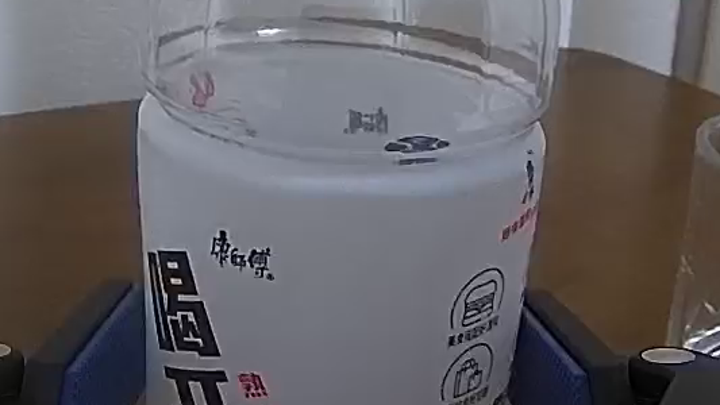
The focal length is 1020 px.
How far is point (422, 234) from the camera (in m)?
0.11
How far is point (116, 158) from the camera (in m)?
0.45
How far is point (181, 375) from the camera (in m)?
0.12
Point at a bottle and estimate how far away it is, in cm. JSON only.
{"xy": [350, 3], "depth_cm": 11.1}
